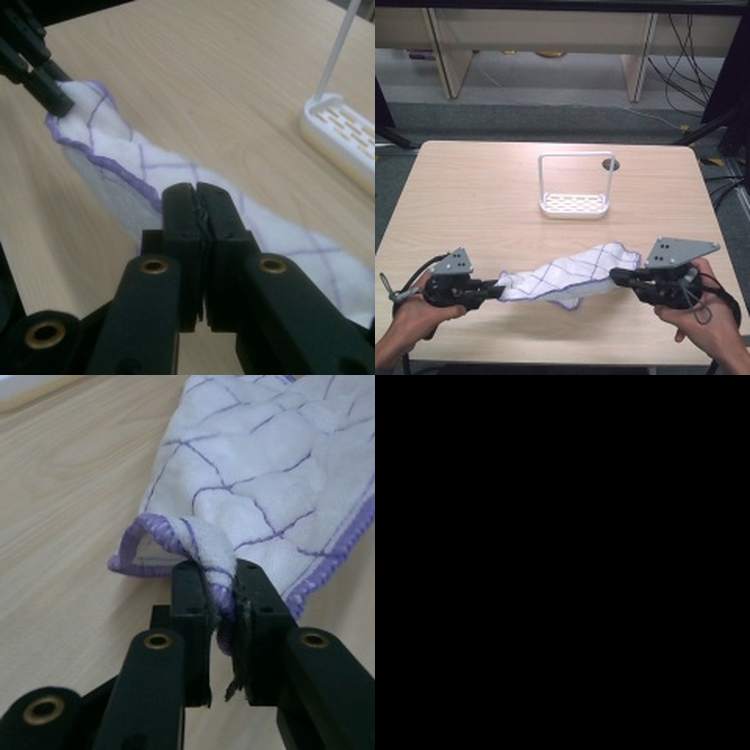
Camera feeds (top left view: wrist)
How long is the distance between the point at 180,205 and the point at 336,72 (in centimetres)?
44.7

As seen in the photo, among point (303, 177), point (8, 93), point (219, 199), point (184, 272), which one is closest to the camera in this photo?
point (184, 272)

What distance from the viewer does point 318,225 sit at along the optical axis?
12.55 inches

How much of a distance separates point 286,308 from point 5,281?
378mm

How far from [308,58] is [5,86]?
0.41 metres

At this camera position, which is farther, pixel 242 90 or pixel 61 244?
pixel 242 90

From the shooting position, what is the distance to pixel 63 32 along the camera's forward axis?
496 millimetres

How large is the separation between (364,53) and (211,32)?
21.7cm

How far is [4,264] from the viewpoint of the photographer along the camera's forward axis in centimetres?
37.5

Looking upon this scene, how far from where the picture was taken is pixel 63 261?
0.929 feet

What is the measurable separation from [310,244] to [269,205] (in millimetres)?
111

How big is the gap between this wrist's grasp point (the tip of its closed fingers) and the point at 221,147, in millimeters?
268

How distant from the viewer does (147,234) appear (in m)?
0.09

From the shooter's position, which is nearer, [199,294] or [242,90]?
[199,294]

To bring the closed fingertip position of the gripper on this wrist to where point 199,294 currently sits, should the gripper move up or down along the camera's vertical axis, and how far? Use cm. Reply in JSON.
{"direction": "down", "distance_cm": 1.8}

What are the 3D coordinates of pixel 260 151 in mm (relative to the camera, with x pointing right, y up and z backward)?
(77, 39, -372)

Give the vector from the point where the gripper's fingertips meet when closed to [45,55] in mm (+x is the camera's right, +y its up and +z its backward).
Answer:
(-116, 117, -157)

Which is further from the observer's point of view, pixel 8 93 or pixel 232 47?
pixel 232 47

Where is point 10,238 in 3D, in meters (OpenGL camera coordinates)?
(-0.160, -0.046, -0.292)

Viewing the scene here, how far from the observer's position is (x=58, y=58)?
455mm

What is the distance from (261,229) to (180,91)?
0.835 ft

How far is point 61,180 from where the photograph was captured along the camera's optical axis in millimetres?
334

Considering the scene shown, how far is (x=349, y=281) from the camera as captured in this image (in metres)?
0.21

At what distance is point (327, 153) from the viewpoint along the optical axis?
1.201 feet

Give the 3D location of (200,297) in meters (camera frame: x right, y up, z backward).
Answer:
(0.003, -0.028, -0.086)

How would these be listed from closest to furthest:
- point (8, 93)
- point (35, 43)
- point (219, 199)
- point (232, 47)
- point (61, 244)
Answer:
point (219, 199) → point (35, 43) → point (61, 244) → point (8, 93) → point (232, 47)

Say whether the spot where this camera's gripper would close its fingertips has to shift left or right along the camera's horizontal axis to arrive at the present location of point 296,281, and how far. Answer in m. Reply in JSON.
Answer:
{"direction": "right", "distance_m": 0.022}
